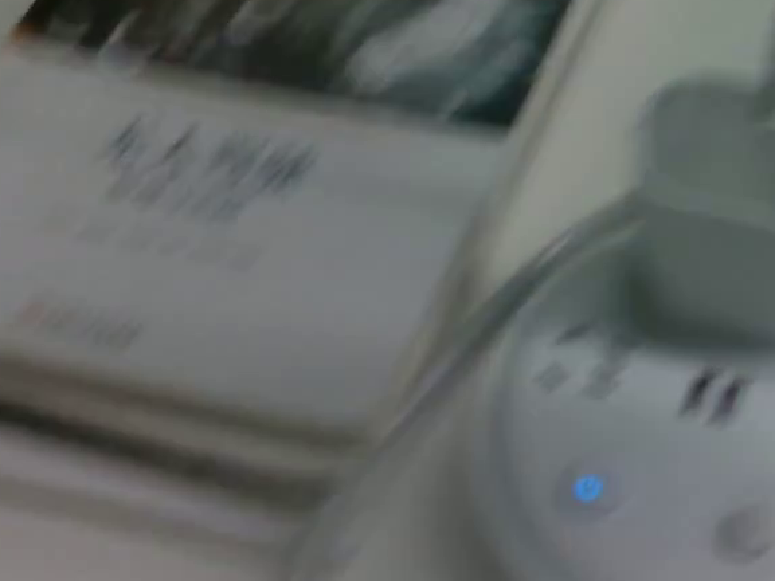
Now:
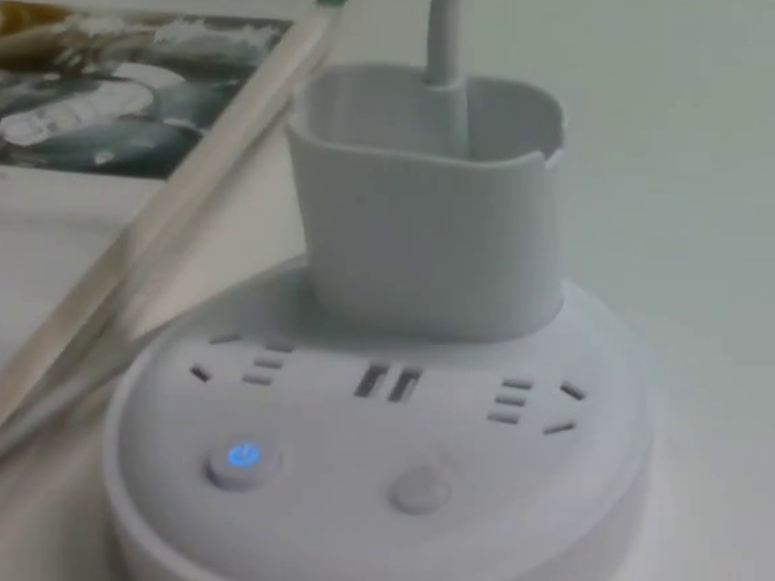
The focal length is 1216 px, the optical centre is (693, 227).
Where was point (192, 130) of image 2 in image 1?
[529, 54]
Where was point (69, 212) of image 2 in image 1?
[427, 173]
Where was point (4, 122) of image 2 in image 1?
[365, 48]
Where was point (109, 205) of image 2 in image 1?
[465, 170]
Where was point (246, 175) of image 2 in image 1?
[575, 71]
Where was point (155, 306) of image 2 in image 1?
[503, 239]
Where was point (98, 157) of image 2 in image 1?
[450, 95]
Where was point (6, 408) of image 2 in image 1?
[393, 409]
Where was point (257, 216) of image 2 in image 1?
[587, 127]
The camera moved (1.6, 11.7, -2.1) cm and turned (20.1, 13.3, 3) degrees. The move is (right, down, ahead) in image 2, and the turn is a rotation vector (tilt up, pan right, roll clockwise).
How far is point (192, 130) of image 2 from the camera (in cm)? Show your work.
Match in image 1: (529, 54)
Lens distortion: small
Without the rotation = (529, 54) rotated by (-20.1, -13.3, -3) degrees = (221, 508)
Shift in y = 508 − 130 = 378 px
Pixels from centre = 508 − 227 = 281 px
Depth = (focal length × move down − pixels from centre × move ahead) ÷ shift = (1216 × 11.7 − 281 × (-2.1)) ÷ 378 = (14227.2 − (-590.1)) ÷ 378 = 14817.3 ÷ 378 = 39.2 cm
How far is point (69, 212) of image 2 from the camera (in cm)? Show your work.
Match in image 1: (427, 173)
Lens distortion: small
Without the rotation = (427, 173) rotated by (-20.1, -13.3, -3) degrees = (92, 653)
Shift in y = 653 − 212 = 441 px
Pixels from centre = 653 − 227 = 426 px
Depth = (focal length × move down − pixels from centre × move ahead) ÷ shift = (1216 × 11.7 − 426 × (-2.1)) ÷ 441 = (14227.2 − (-894.6)) ÷ 441 = 15121.8 ÷ 441 = 34.3 cm
